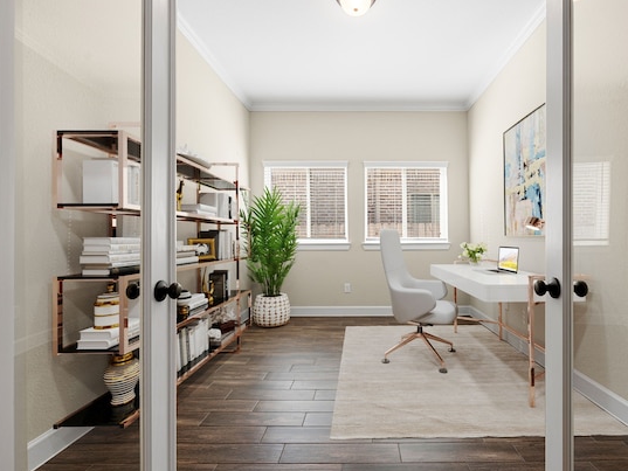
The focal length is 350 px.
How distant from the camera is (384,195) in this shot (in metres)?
4.97

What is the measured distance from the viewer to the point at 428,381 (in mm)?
2566

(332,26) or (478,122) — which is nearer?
(332,26)

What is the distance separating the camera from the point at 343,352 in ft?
10.9

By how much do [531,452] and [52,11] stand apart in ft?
7.99

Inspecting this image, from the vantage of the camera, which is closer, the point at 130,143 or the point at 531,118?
the point at 130,143

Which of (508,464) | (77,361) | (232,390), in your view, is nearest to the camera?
(77,361)

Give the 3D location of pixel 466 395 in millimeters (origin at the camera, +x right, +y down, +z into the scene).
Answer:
(1029, 1082, 2326)

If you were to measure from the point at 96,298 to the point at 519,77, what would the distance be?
12.5 feet

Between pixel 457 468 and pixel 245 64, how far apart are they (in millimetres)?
4001

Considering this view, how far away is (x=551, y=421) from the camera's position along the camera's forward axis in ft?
3.50

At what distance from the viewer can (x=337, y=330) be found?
13.6ft

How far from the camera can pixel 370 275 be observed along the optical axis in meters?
4.88

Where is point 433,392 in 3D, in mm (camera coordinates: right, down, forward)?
(827, 1082, 2387)

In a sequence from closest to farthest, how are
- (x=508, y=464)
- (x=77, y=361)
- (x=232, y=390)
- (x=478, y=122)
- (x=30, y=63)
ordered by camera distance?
1. (x=30, y=63)
2. (x=77, y=361)
3. (x=508, y=464)
4. (x=232, y=390)
5. (x=478, y=122)

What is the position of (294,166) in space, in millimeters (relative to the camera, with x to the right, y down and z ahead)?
(-270, -967, 4976)

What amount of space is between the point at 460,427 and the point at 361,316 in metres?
2.90

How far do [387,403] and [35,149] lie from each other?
7.30 feet

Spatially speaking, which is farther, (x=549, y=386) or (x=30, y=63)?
(x=549, y=386)

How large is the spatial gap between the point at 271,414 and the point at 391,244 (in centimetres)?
187

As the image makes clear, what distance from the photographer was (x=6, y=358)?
2.15ft

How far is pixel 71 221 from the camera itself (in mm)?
955

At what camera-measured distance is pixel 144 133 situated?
3.49 ft
